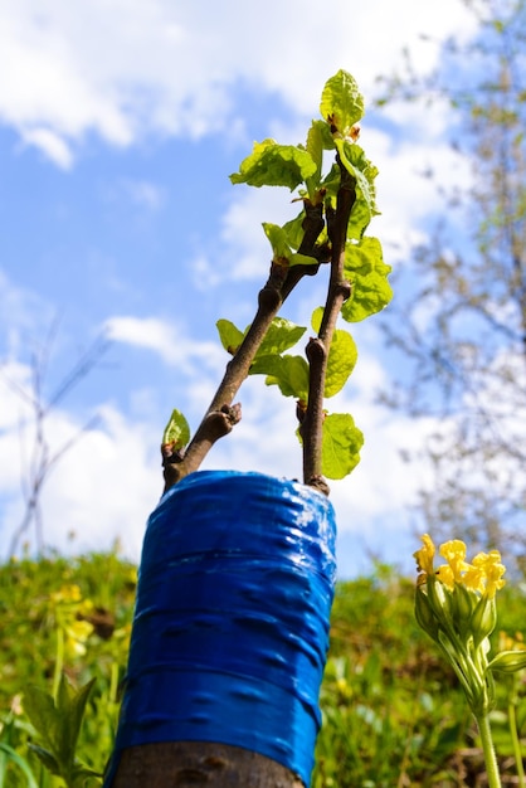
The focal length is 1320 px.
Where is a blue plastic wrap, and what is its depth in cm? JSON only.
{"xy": [232, 617], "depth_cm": 37.6}
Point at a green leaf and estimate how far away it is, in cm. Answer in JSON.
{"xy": [363, 186], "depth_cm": 44.2}
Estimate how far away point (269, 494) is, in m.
0.40
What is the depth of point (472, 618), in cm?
42.7
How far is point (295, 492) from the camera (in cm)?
39.9
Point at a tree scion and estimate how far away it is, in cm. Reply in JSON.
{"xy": [291, 263], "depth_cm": 45.2}
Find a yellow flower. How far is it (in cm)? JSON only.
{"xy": [491, 570], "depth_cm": 43.2}
